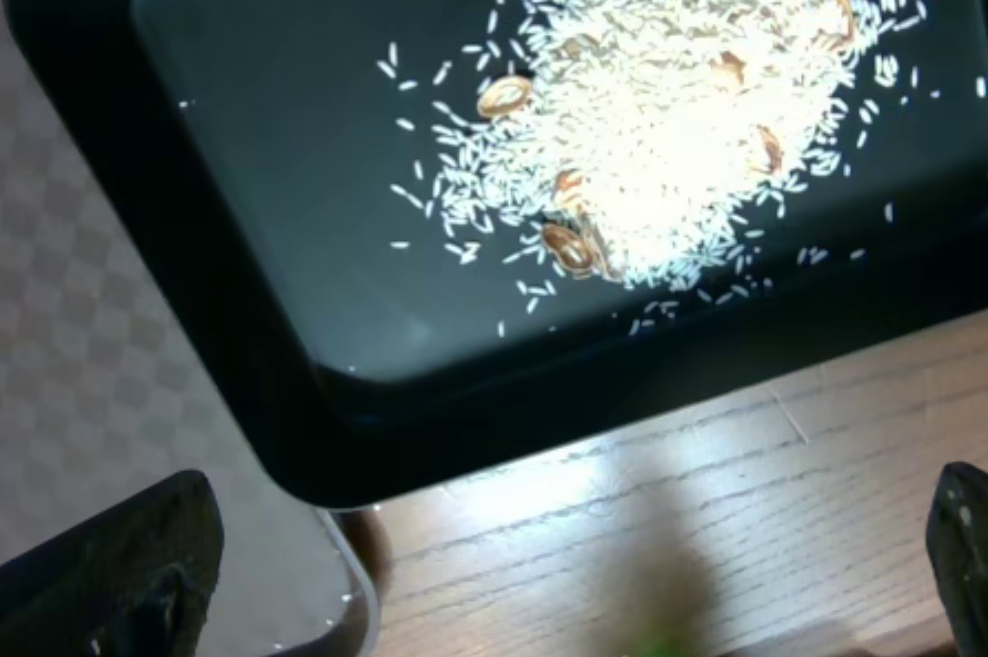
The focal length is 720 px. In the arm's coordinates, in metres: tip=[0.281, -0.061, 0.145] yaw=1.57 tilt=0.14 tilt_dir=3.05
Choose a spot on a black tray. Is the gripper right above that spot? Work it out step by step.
Black tray: at (263, 12)
Spot straight below the gripper: (556, 241)
Offset right in the image ≈ -0.091 m
Offset up in the image ≈ 0.073 m
Image right, in the arm's axes = (cos(yaw), sin(yaw)) = (cos(1.57), sin(1.57)) = (0.001, 1.000)
Image up, in the arm's axes = (-sin(yaw), cos(yaw)) = (-1.000, 0.001)
Move = offset right × image right + offset up × image up = -0.091 × (0.001, 1.000) + 0.073 × (-1.000, 0.001) = (-0.073, -0.091) m
New position = tip + move = (0.281, -0.061) + (-0.073, -0.091) = (0.208, -0.152) m
Distance to move = √((-0.073)² + (-0.091)²) = 0.117 m
Lined up (within 0.02 m)? 0.117 ≥ 0.02, so no
